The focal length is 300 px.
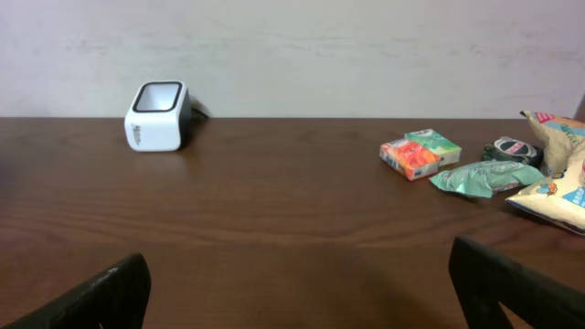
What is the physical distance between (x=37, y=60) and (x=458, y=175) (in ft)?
2.44

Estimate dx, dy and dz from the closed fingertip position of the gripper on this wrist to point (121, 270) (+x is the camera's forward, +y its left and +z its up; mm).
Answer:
(-14, 46, 5)

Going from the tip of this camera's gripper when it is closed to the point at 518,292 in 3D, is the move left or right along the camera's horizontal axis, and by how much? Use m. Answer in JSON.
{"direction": "right", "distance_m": 0.052}

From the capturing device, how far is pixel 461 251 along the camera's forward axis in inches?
3.48

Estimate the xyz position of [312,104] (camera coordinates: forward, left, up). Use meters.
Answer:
(0.585, -0.044, 0.115)

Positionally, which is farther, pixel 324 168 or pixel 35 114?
pixel 35 114

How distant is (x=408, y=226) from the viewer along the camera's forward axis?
0.34 metres

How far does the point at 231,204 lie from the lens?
379mm

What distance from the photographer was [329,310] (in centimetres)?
25.7

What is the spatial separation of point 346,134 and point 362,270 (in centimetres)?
29.6

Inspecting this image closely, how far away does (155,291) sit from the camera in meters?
0.27

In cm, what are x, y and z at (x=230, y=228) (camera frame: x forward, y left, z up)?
(34.2, 6.8, -7.5)

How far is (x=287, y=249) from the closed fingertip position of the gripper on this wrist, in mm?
228

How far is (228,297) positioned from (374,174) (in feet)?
0.87

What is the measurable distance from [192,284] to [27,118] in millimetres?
609

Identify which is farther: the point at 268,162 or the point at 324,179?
the point at 268,162

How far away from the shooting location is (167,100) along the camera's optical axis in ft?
1.61

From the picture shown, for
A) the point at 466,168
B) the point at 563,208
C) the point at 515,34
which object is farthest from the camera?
the point at 515,34

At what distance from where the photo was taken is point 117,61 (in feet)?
1.81

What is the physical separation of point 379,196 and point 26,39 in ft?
2.21

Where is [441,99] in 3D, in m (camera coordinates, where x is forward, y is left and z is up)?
(0.576, -0.297, 0.125)

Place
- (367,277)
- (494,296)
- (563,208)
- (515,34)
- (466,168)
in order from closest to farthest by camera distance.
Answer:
(494,296)
(367,277)
(563,208)
(466,168)
(515,34)

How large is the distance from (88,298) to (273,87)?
53.1 cm

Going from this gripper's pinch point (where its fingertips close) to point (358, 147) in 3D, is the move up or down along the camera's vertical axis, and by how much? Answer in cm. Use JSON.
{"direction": "up", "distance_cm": 6.1}

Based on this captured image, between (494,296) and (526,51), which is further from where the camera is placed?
(526,51)

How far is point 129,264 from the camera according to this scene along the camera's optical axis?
3.36 inches

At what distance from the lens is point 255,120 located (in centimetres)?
60.1
